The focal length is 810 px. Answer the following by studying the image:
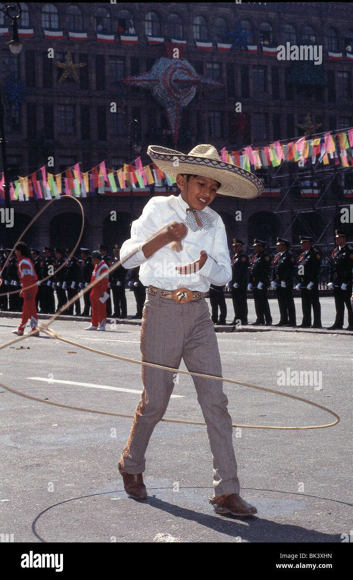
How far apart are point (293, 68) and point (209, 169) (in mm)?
59474

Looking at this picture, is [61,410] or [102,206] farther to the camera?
[102,206]

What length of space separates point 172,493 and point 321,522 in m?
1.01

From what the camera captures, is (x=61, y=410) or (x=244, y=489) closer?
(x=244, y=489)

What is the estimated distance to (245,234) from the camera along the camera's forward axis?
189ft

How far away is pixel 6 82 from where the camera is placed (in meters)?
53.4

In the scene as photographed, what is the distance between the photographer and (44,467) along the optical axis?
218 inches

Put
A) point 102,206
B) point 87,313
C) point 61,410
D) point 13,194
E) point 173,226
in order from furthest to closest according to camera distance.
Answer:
point 102,206, point 13,194, point 87,313, point 61,410, point 173,226

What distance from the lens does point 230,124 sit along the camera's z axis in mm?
58719

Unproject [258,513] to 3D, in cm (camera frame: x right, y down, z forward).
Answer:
(45, 123, 447)

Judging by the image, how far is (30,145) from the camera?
5366 cm

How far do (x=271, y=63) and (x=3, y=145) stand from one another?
39.8 metres

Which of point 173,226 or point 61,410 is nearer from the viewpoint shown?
point 173,226

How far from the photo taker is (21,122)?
53969 mm

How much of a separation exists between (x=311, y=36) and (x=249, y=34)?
19.8 ft

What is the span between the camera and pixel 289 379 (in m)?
9.81

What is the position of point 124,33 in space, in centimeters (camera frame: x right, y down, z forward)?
(-358, -1768, 5612)

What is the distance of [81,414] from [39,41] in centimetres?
5035

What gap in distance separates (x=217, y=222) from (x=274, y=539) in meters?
1.87

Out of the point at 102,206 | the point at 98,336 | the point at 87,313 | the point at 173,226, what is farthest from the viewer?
the point at 102,206

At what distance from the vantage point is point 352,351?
13164 mm

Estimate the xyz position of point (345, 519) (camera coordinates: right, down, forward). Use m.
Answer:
(0.89, 1.22, 4.30)

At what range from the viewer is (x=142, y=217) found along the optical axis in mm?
4727
